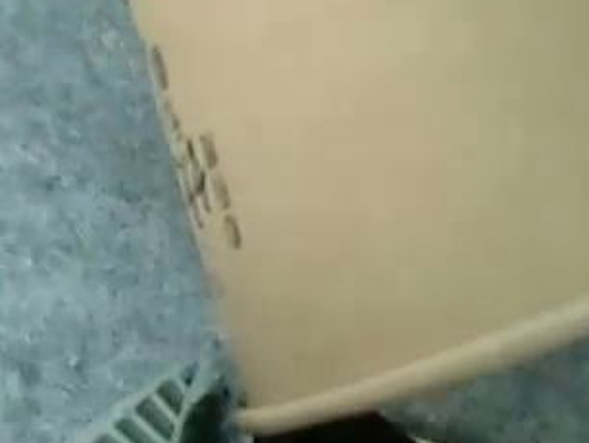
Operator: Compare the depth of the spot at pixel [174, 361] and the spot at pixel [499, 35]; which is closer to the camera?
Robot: spot at pixel [499, 35]
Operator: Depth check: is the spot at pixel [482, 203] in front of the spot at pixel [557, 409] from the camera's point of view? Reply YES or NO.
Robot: YES
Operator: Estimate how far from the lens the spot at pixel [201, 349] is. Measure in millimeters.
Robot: 221
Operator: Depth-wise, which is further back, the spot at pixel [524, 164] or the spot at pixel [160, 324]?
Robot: spot at pixel [160, 324]
